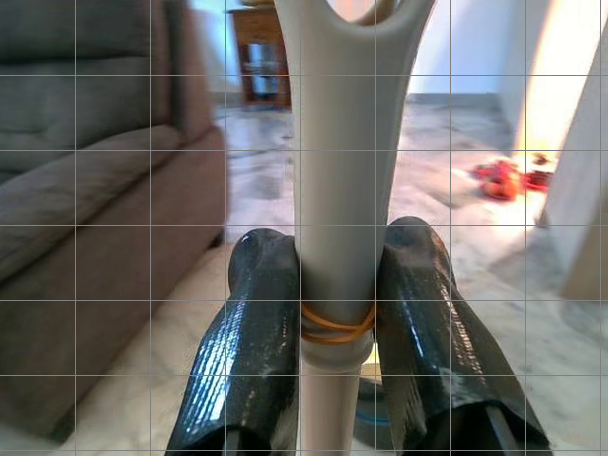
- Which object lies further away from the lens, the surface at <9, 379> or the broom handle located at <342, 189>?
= surface at <9, 379>
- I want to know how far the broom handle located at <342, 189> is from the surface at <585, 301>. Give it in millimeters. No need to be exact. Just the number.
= 1361
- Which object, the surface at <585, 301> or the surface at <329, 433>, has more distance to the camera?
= surface at <585, 301>
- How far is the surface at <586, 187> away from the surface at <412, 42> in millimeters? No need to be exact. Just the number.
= 1268
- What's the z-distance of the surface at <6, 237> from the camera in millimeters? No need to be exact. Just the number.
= 812
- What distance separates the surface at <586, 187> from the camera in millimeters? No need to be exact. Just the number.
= 1077
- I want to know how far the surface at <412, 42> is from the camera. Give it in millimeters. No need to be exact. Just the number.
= 64
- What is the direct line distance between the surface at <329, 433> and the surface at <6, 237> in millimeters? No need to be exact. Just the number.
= 943
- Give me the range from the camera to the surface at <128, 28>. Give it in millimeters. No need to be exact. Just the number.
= 934
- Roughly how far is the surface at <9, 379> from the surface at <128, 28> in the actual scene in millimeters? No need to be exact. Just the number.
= 839
